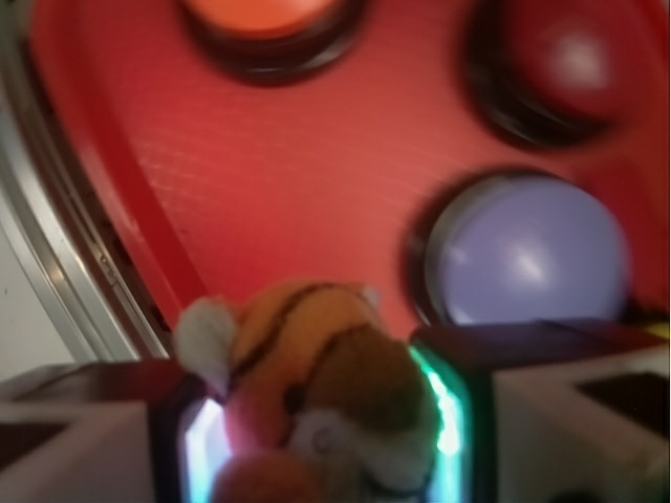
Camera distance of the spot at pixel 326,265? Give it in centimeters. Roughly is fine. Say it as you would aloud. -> sixteen centimetres
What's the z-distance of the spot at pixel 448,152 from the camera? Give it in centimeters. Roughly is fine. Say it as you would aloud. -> fifteen centimetres
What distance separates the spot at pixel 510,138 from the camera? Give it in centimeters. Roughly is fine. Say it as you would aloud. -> fourteen centimetres
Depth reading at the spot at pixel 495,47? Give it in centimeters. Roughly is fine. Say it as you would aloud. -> twelve centimetres
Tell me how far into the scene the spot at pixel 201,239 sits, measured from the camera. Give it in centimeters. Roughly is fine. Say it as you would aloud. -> sixteen centimetres
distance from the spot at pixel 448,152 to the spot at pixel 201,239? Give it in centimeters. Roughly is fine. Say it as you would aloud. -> twelve centimetres
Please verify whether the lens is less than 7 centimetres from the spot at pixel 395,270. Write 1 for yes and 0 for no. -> 0
